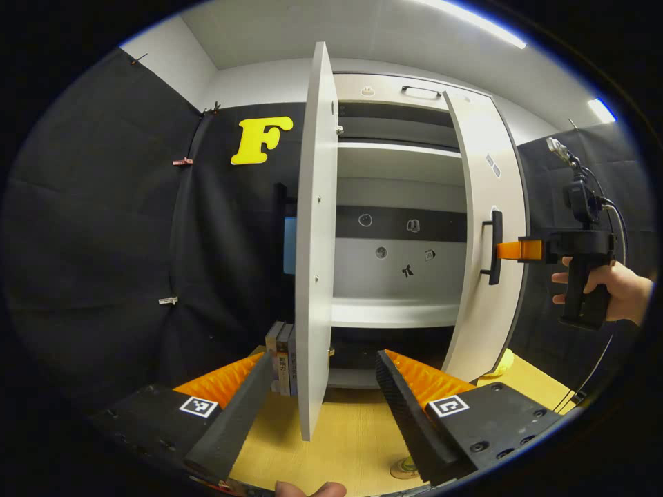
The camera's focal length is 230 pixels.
Roughly how far is pixel (146, 232) from pixel (443, 168) in the actual scene? Tell me briefly.
I get 105.8 cm.
Depth reading at pixel (443, 168)? Tell me briefly.
Maybe 56.3 cm.
Depth estimate for pixel (178, 236), please. Tell me briefly.
Around 76.4 cm.
